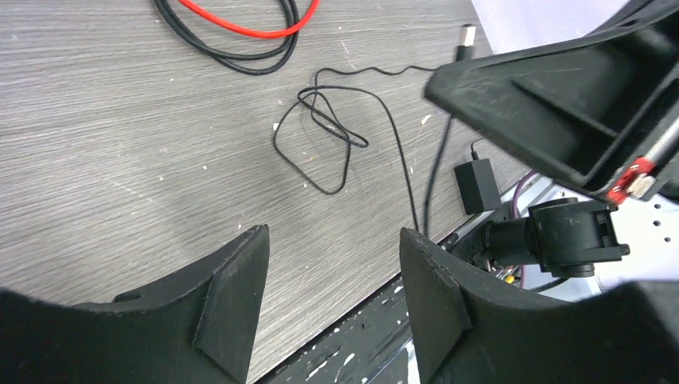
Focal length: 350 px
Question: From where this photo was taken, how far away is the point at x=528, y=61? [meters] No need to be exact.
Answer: Approximately 0.15 meters.

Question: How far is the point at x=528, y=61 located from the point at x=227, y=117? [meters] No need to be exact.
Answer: 0.24 meters

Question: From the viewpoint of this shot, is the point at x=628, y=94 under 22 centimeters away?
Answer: Yep

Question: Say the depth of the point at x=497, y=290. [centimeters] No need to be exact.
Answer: 8 centimeters, roughly.

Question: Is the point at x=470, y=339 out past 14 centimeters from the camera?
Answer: Nope

